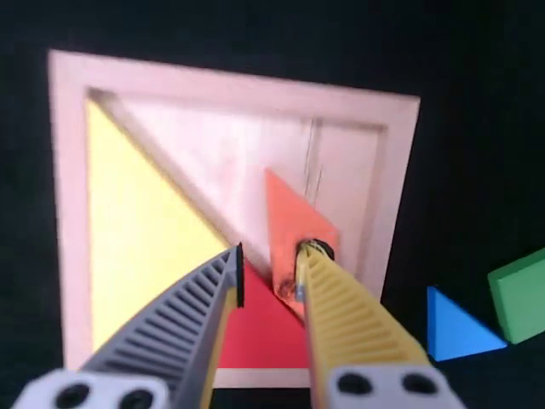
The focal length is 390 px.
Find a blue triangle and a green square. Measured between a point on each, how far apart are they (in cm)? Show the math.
Blue triangle: pixel (456, 328), depth ≈ 16.4 cm
Green square: pixel (519, 294), depth ≈ 16.3 cm
Gap across the image ≈ 3.0 cm
Depth gap = 16.4 - 16.3 = 0.1 cm
Straight-line distance = √(gap across the image² + depth gap²) = √(3.0² + 0.1²) = 3.0 cm
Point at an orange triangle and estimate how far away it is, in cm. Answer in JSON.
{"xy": [294, 213], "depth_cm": 14.4}
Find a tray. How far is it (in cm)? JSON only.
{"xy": [231, 84], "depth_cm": 12.8}
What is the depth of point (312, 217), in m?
0.145
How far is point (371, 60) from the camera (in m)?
0.134
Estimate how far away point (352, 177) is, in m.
0.142
